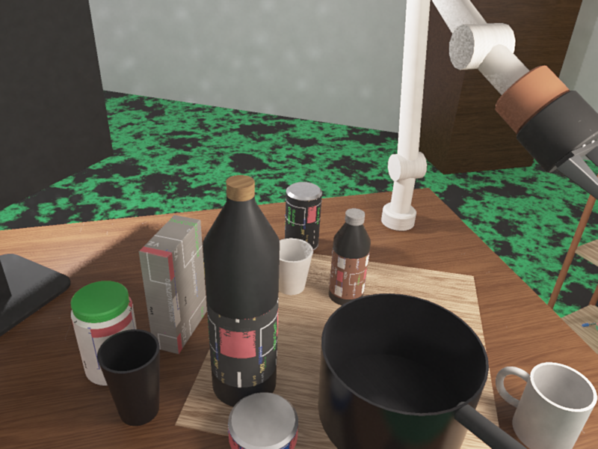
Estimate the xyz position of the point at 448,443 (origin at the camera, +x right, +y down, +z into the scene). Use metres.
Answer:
(0.170, 0.249, 0.590)

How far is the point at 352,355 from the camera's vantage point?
0.75 metres

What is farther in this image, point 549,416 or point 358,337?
point 358,337

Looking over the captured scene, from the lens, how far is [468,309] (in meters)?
0.87

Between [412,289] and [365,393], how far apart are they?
25.5 centimetres

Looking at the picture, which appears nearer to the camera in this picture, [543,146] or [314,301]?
[543,146]

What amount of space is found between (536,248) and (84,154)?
1.86m

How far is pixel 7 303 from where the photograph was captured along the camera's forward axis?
2.692ft

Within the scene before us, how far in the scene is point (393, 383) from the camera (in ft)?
2.37

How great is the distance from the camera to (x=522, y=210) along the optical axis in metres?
2.43

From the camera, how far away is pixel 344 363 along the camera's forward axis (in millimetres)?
749

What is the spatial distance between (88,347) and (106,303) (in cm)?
6.4

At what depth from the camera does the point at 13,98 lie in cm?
77.4

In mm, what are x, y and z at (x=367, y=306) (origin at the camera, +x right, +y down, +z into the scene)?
(94, 113, 714)

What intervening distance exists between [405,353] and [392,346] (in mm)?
22

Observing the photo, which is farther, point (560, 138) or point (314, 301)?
point (314, 301)

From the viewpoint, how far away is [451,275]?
0.95 metres

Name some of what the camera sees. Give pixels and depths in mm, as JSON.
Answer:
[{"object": "cup", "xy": [136, 383], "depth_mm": 604}, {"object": "bottle", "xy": [241, 295], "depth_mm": 580}, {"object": "jar", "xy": [99, 321], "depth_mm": 642}]
